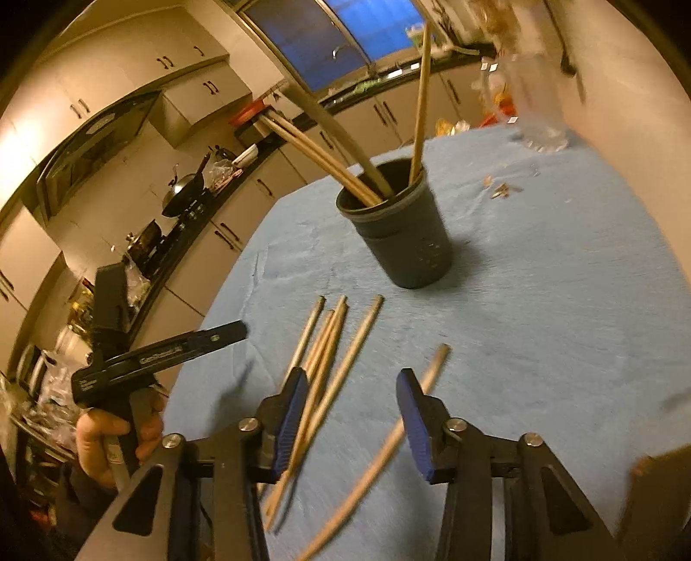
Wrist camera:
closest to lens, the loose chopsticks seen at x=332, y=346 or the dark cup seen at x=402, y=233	dark cup
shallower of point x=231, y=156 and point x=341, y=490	point x=341, y=490
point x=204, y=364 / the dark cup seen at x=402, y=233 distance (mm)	361
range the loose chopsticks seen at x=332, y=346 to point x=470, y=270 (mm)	150
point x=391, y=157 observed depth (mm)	463
